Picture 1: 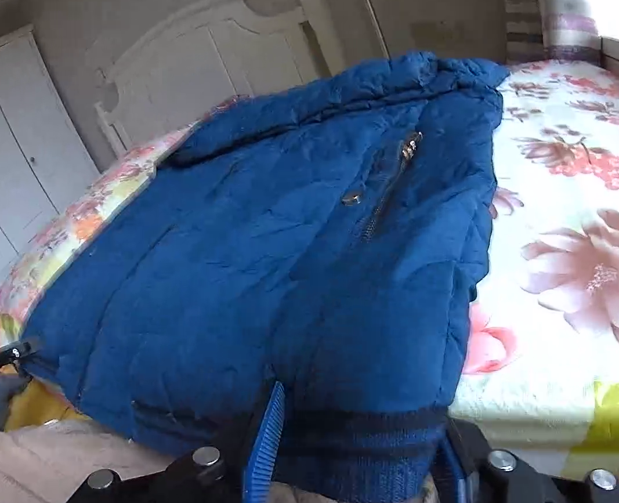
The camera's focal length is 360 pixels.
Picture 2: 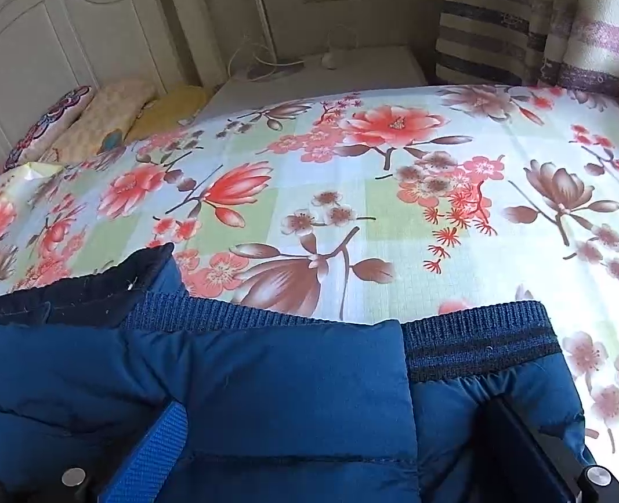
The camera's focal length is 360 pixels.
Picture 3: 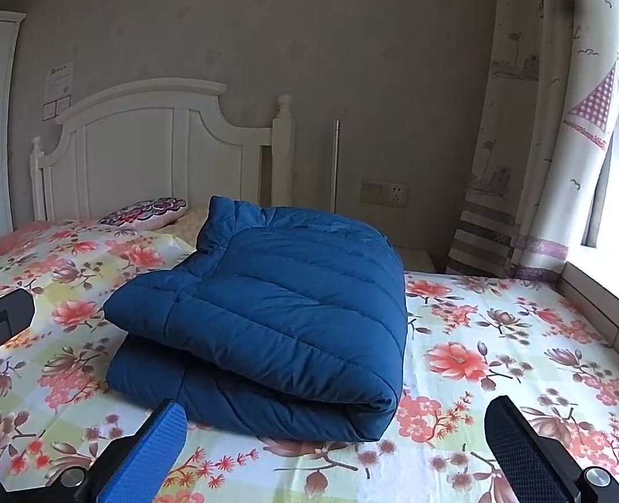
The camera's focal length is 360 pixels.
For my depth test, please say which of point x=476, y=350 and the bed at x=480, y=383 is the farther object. point x=476, y=350
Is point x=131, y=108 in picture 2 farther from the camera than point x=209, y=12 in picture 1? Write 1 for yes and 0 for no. 0
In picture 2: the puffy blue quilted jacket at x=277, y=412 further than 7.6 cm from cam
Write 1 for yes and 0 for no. 1
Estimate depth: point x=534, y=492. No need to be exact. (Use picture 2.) 6 cm
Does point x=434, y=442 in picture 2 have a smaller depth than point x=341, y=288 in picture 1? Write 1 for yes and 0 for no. 1
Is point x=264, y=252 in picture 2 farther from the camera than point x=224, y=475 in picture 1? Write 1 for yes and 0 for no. 1
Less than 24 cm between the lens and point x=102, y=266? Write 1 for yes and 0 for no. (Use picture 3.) 0
